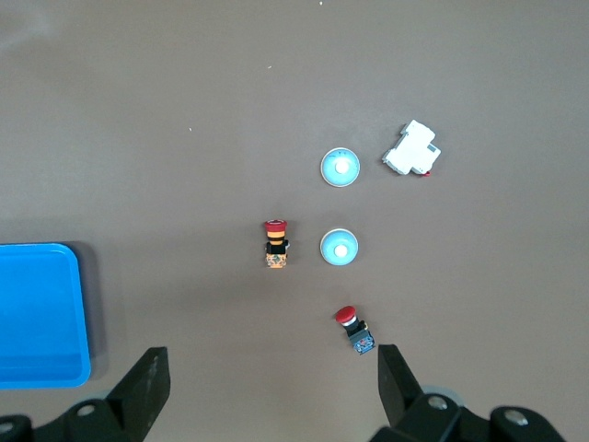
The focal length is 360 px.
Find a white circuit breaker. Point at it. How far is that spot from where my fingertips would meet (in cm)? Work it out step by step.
Where the fingertips would meet: at (273, 352), depth ~ 16.4 cm
White circuit breaker: at (414, 154), depth ~ 55.6 cm
Ahead = object depth - fingertip depth = 55.6 - 16.4 = 39.2 cm
Right of the fingertips ~ 19.5 cm
Down from the fingertips ~ -16.6 cm
Straight-line distance = sqrt(ahead**2 + right**2 + down**2) = sqrt(39.2**2 + 19.5**2 + (-16.6)**2) = 46.8 cm
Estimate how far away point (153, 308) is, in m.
0.64
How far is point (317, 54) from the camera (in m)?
0.57
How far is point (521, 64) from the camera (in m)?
0.56
